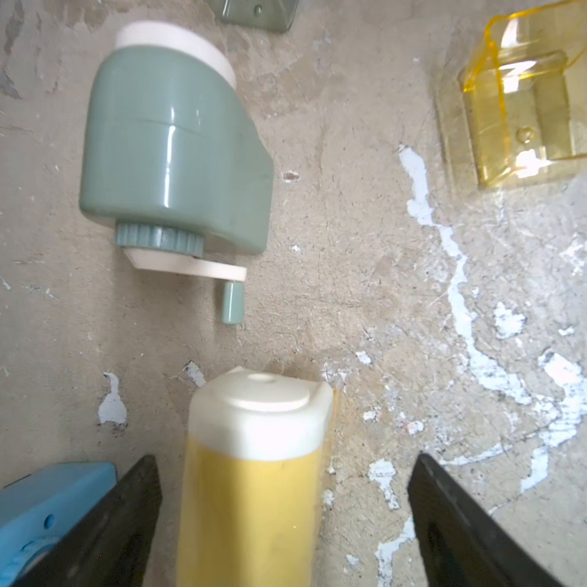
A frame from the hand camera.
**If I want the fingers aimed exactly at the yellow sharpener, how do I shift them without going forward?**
Left 0.4 in / up 0.2 in

